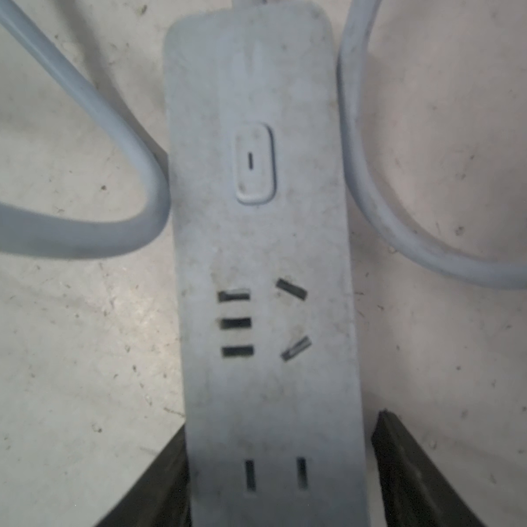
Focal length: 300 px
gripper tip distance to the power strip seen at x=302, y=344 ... 4 centimeters.
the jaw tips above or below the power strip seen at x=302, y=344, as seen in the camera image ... Below.
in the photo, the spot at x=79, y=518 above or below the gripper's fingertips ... Below.
